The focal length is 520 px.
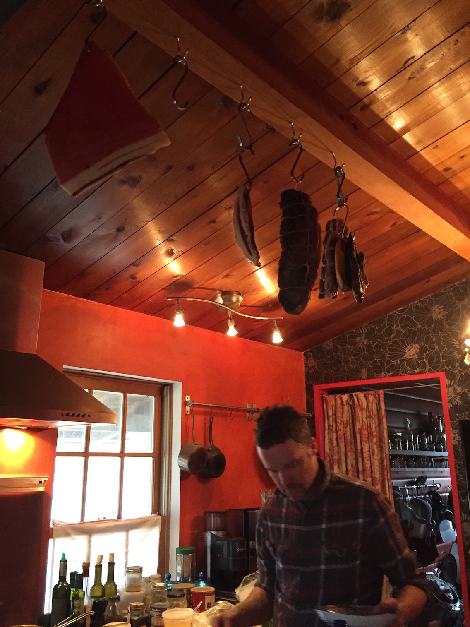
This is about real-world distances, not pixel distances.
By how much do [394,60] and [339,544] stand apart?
1.85m

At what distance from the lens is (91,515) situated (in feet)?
10.6

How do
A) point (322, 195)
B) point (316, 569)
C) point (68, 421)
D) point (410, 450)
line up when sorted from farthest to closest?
1. point (410, 450)
2. point (322, 195)
3. point (68, 421)
4. point (316, 569)

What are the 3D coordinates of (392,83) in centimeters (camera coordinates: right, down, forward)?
(68, -99, 226)

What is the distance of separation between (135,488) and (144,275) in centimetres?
146

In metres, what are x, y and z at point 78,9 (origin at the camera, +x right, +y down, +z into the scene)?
(-0.51, -0.99, 1.70)

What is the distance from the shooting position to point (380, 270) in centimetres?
383

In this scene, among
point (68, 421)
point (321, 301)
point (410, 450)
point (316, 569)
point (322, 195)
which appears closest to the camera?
point (316, 569)

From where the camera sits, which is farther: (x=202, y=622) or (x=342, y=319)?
(x=342, y=319)

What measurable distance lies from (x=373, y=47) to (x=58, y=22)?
3.89 ft

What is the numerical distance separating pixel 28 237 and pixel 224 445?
2.13 metres

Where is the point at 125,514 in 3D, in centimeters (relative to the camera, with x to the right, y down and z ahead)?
(-72, 131, 342)

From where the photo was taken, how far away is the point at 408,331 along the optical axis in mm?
4486

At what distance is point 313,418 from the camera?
15.9 ft

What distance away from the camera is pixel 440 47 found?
6.93ft

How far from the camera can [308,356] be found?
501 cm

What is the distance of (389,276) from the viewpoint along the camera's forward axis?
3965mm

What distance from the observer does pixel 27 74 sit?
1868 millimetres

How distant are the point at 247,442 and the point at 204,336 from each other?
3.02ft

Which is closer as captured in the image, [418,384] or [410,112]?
[410,112]

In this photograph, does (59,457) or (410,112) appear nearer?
(410,112)

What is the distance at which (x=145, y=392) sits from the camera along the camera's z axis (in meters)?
3.70

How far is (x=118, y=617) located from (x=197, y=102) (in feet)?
8.57
